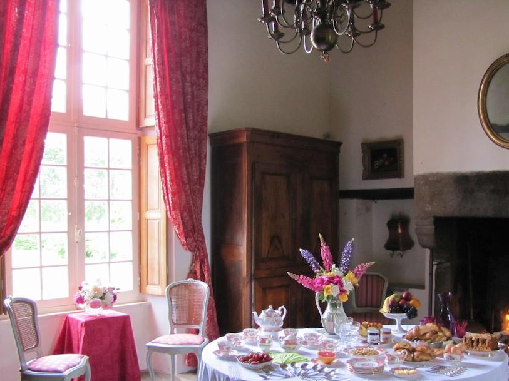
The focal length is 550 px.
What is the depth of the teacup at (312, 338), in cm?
310.9
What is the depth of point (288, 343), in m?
2.97
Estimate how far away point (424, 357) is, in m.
2.74
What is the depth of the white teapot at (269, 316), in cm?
330.7
